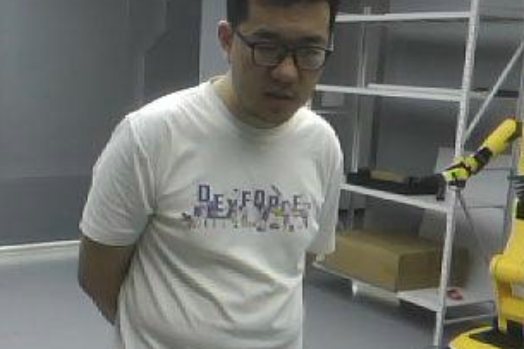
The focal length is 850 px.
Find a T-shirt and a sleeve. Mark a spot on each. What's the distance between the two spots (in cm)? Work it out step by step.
T-shirt: at (225, 203), depth ≈ 143.5 cm
Sleeve: at (117, 208), depth ≈ 144.8 cm
Difference in the image plane ≈ 18.5 cm
Depth difference = 144.8 − 143.5 = 1.3 cm
Total distance = √(difference in the image plane² + depth difference²) = √(18.5² + 1.3²) = 18.5 cm
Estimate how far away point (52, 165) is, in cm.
587.8
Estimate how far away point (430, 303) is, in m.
5.233
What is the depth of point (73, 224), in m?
6.051
